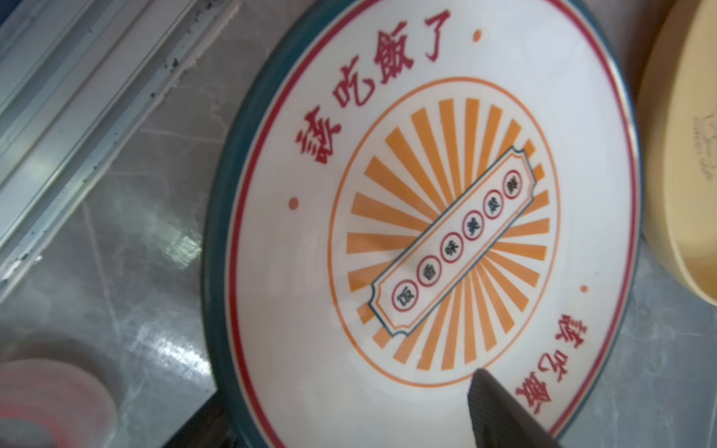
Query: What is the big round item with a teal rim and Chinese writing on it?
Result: A plate
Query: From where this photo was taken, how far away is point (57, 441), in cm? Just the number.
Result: 10.0
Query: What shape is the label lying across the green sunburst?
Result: Long and narrow, but the sunburst is orange
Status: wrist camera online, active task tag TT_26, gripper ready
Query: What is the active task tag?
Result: TT_26
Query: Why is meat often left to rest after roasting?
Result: So it keeps more of its juices
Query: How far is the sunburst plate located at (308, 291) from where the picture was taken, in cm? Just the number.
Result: 10.4
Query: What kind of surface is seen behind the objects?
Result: A shiny grey surface with faint pale lines
